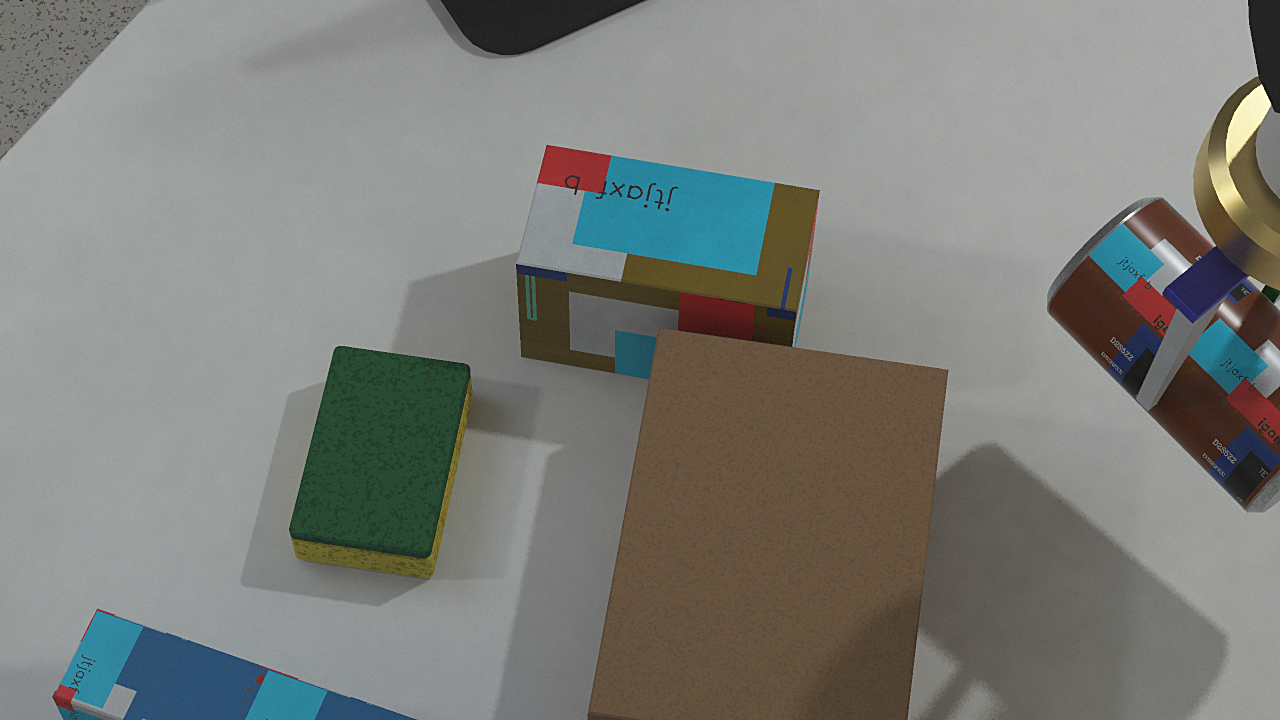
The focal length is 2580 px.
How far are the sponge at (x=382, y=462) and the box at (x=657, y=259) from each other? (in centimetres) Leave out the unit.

14.8

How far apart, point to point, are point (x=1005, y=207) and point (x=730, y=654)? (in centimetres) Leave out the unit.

30.0

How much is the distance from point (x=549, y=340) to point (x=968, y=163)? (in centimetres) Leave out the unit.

22.7

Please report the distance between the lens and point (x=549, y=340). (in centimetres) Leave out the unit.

115.5

